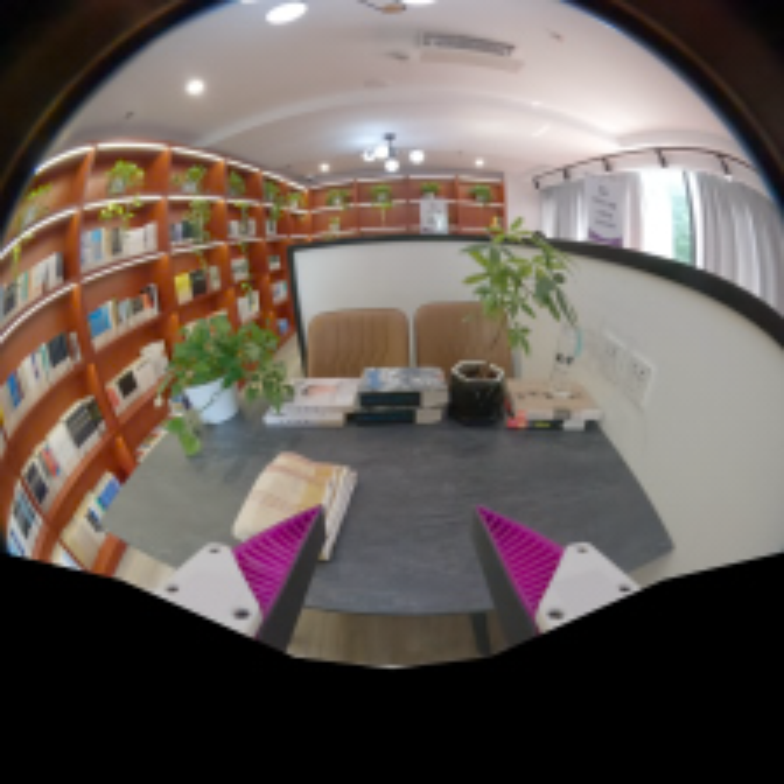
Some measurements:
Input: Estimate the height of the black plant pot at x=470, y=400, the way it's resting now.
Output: 4.4 inches
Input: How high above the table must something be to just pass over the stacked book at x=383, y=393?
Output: 3.3 inches
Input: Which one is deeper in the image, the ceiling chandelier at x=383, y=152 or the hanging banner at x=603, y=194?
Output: The ceiling chandelier
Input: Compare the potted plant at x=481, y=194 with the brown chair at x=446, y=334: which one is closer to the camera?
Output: The brown chair
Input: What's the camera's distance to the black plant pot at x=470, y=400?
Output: 26.5 inches
